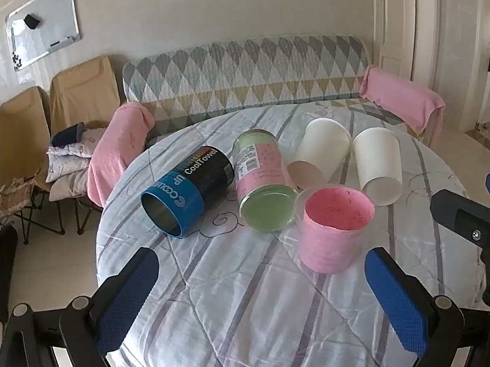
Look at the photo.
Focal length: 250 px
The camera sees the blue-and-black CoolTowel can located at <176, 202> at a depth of 25 cm.
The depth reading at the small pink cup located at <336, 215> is 22 cm.
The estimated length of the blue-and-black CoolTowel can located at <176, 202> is 12 cm.
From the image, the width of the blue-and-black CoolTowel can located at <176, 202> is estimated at 6 cm.
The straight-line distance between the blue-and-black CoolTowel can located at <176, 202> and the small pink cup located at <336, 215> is 16 cm.
